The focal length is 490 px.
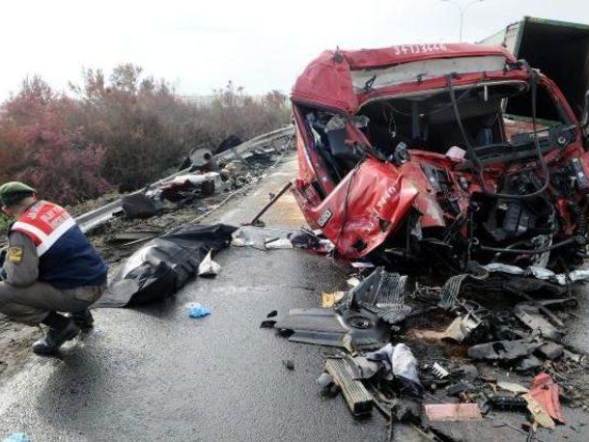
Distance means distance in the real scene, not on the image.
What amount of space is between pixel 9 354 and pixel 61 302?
22.8 inches

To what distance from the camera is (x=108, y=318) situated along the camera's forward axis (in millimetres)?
4328

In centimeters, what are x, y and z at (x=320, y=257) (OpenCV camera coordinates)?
(32, 45, 598)

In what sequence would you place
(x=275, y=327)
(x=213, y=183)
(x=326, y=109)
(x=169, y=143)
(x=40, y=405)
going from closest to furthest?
(x=40, y=405) → (x=275, y=327) → (x=326, y=109) → (x=213, y=183) → (x=169, y=143)

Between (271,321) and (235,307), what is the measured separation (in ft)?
1.67

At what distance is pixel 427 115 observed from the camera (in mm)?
5941

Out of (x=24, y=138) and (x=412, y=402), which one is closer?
(x=412, y=402)

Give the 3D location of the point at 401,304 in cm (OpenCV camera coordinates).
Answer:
(95, 74, 433)

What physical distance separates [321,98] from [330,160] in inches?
31.2

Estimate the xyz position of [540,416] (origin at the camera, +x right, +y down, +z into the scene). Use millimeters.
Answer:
(1493, 1185, 2957)

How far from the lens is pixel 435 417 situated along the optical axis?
116 inches

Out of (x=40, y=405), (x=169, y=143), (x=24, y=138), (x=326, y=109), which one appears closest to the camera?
(x=40, y=405)

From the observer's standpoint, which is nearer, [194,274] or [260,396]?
[260,396]

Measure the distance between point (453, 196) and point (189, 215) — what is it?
15.7 ft

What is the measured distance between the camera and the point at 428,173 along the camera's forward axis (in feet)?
15.9

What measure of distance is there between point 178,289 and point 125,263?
98cm

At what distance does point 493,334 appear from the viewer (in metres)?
3.91

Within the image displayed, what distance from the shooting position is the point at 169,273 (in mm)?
4723

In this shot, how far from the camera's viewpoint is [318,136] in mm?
5762

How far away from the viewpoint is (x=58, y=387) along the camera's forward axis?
3301mm

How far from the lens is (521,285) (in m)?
4.77

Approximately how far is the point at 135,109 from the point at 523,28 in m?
11.3

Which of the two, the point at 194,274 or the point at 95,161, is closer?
the point at 194,274
